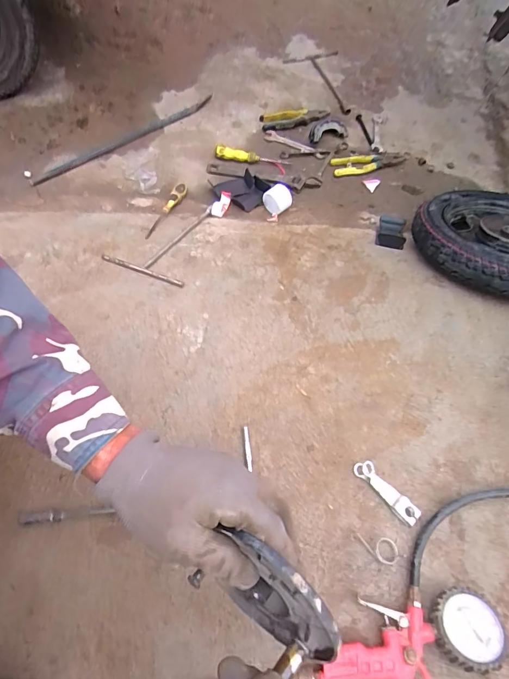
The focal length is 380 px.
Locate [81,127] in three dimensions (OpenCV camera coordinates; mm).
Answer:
(-454, -557, 1004)

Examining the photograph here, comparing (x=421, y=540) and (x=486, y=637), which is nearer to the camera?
(x=486, y=637)

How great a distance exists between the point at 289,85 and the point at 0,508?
47.10 inches

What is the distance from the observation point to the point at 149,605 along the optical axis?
1.418 ft

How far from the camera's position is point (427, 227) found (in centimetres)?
73.7

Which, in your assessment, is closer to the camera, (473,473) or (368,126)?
(473,473)

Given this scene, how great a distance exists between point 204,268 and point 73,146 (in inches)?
22.61

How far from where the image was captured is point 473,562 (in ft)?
1.518

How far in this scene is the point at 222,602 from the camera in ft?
1.418

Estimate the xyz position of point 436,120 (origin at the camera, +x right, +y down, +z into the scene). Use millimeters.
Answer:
(497, -599, 1043)

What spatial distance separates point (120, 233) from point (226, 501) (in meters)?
0.726

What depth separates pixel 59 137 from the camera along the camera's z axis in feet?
3.290

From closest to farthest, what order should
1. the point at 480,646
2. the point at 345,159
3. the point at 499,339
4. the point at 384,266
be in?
the point at 480,646, the point at 499,339, the point at 384,266, the point at 345,159

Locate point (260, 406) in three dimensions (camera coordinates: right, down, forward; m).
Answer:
(0.009, 0.101, 0.577)

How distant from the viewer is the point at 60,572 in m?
0.446

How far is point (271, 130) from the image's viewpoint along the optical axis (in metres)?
1.031

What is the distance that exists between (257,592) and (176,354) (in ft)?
1.340

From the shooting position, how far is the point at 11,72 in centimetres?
102.0

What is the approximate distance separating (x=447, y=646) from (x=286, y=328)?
0.454m

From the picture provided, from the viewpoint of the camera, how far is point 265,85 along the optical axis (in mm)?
1095

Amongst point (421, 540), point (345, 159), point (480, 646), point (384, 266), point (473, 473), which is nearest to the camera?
point (480, 646)

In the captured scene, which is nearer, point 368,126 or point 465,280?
point 465,280

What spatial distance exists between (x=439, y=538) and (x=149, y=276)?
2.037ft
